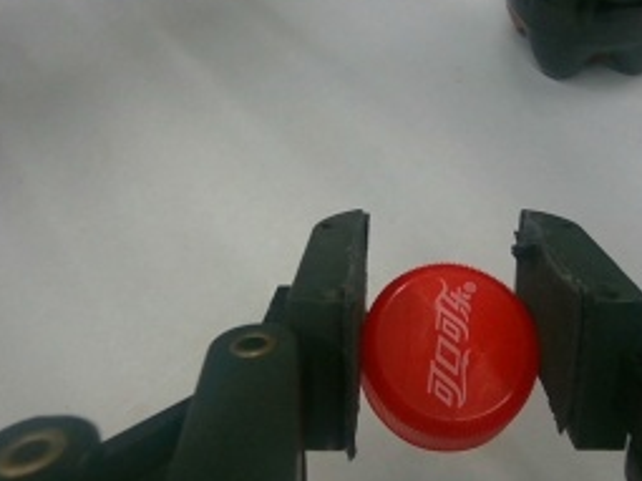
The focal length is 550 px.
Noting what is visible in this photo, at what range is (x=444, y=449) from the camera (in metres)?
0.074

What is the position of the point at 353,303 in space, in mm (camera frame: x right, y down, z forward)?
(5, 8, 73)

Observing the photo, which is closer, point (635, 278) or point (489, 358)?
point (489, 358)

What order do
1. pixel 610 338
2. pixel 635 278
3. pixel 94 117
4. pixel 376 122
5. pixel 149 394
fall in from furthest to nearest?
pixel 94 117 > pixel 376 122 > pixel 149 394 > pixel 635 278 > pixel 610 338

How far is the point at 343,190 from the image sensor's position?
0.600 feet

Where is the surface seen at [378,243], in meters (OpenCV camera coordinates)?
(0.018, 0.001, 0.169)

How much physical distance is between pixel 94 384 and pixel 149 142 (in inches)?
3.65

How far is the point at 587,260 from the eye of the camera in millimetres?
74

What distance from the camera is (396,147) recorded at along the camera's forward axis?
0.611 feet

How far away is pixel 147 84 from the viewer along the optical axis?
0.237m

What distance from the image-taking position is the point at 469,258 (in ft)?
0.518

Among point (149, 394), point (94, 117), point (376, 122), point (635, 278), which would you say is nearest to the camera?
point (635, 278)

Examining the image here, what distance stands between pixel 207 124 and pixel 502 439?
153 mm

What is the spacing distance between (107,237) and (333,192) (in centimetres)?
8.0

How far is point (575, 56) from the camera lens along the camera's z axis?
0.550 ft

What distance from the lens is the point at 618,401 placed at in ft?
0.213

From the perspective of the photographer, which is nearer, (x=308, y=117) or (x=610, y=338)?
(x=610, y=338)

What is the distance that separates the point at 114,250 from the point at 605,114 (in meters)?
0.171

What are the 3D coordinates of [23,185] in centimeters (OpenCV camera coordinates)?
(-11.1, -2.1, 22.3)

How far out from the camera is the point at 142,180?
0.209 m

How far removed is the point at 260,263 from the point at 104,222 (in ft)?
0.207

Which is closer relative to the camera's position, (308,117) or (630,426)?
(630,426)

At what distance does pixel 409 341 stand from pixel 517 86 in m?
0.143
